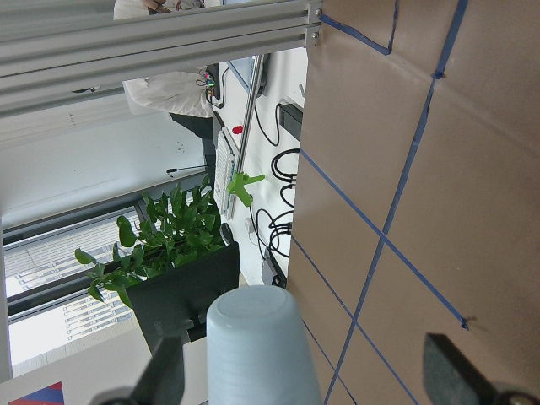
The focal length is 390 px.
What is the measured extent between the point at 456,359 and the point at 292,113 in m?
0.735

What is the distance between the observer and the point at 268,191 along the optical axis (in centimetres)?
113.8

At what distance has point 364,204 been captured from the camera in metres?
0.596

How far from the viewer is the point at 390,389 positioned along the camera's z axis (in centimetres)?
71.5

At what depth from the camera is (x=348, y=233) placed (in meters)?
0.668

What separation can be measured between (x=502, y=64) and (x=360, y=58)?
19.3 cm

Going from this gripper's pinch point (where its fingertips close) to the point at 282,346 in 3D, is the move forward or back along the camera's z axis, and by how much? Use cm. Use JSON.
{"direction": "forward", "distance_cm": 7.1}

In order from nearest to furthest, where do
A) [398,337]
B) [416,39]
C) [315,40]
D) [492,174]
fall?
[492,174], [416,39], [315,40], [398,337]

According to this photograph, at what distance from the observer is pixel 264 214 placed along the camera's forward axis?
48.44 inches

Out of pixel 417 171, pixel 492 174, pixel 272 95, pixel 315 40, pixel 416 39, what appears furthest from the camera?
pixel 272 95

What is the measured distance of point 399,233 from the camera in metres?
0.544

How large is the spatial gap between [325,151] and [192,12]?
0.295 m

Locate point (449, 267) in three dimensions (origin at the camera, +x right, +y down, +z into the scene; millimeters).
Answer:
(215, 83, 481)

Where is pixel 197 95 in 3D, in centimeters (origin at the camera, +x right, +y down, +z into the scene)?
(-30.1, -41.0, 152.9)

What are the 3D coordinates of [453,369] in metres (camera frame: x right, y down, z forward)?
(0.055, 0.053, 0.121)

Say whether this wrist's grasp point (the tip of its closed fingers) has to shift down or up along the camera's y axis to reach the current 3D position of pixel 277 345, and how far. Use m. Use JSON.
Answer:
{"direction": "down", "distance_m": 0.025}

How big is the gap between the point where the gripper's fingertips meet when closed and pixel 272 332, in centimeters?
7.3

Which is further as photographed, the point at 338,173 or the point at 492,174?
the point at 338,173

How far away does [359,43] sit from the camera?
49.3cm

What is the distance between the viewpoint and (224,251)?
1064mm

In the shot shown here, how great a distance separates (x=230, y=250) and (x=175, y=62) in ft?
2.195

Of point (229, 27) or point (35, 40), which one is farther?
point (229, 27)

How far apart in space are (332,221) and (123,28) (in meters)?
0.448

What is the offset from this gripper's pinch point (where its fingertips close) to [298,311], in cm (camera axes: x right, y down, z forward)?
(0.4, 1.0, 8.6)

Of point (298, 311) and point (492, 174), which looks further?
point (492, 174)

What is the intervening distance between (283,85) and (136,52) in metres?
0.449

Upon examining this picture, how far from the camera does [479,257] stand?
0.434m
